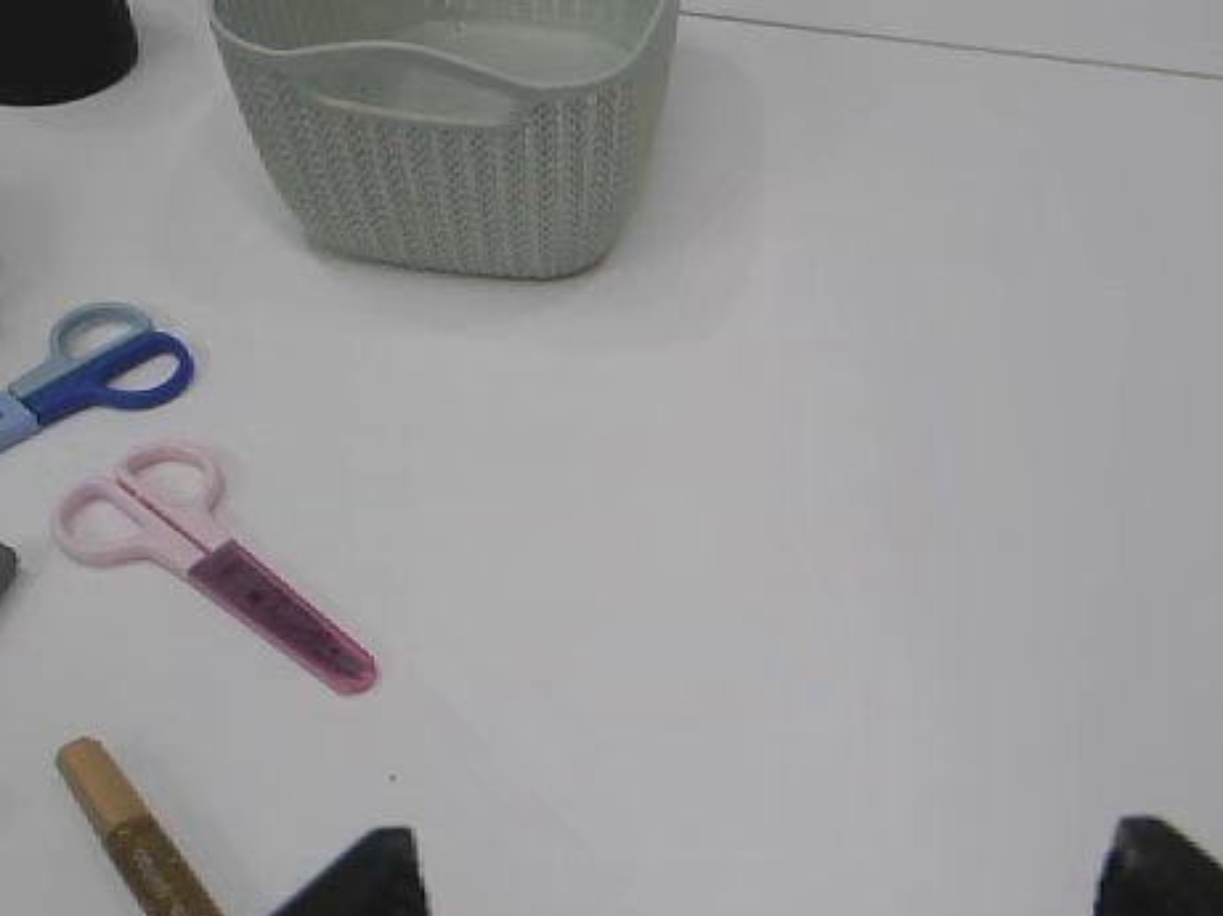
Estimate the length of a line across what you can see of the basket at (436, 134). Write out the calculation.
True size ~ 13.8 cm
Edges: (256, 139), (651, 139)
Size in pixels = 651 - 256 = 395 px
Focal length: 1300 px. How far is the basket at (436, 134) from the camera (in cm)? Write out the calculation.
Distance from the camera = focal length * true size / size in pixels = 1300 * 13.8 / 395 = 45.4 cm
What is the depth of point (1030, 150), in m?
0.59
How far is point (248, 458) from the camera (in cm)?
44.2
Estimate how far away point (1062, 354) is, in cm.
51.1
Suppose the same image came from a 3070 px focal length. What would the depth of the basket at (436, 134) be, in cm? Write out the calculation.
Distance from the camera = focal length * true size / size in pixels = 3070 * 13.8 / 395 = 107.3 cm
